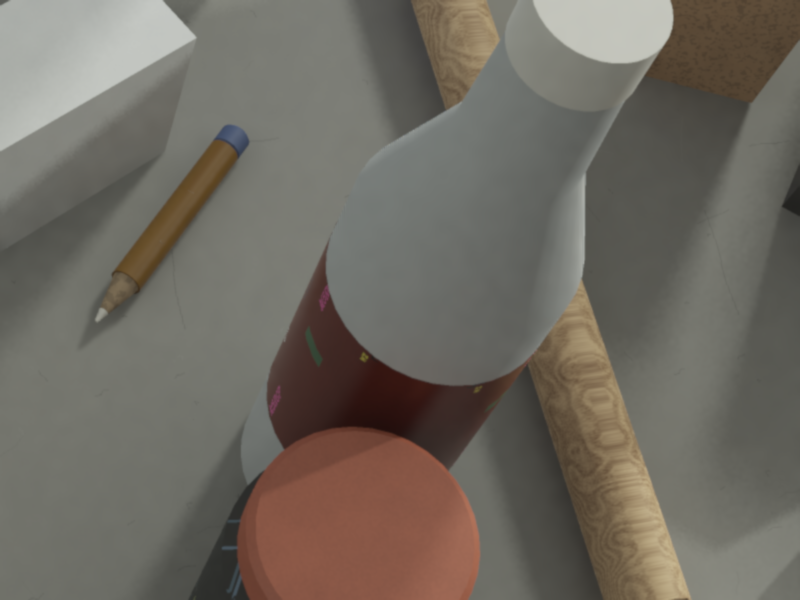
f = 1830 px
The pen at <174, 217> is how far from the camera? 572 millimetres.
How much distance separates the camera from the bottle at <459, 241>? 410 millimetres.
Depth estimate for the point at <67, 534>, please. 525 millimetres.
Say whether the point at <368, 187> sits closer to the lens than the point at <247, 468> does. Yes.
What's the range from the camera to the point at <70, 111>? 519 millimetres.
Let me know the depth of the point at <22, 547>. 520 millimetres.
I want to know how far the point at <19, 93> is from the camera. 517 millimetres.
